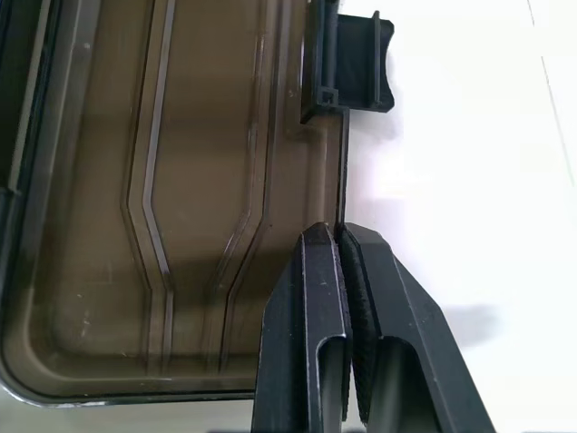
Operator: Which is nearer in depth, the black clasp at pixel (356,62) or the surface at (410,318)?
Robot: The surface at (410,318) sits closer.
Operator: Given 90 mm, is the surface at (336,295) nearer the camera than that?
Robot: Yep
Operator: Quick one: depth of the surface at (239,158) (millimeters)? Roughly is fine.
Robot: About 105 mm from the camera.
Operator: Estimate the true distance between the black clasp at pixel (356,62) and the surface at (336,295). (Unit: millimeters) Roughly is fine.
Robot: Roughly 76 mm.
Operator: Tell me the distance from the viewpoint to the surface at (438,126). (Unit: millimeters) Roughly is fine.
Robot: 142 mm or so.
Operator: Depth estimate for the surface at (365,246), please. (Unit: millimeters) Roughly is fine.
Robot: 77 mm from the camera.
